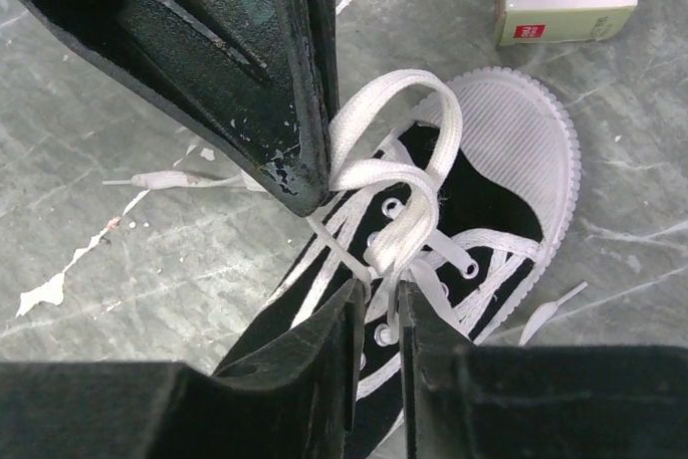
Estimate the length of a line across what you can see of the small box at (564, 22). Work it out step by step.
True size ≈ 5.7 cm
Edge pixels: (496, 22), (625, 22)
Apparent size = 625 - 496 = 129 px
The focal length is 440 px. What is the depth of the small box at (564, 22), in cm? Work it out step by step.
Distance from the camera = focal length · true size / apparent size = 440 · 5.7 / 129 = 19.4 cm
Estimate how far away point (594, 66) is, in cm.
21.5
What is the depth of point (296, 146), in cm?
11.2
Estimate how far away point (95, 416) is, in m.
0.03
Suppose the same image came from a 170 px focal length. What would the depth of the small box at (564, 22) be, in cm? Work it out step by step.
Distance from the camera = focal length · true size / apparent size = 170 · 5.7 / 129 = 7.5 cm
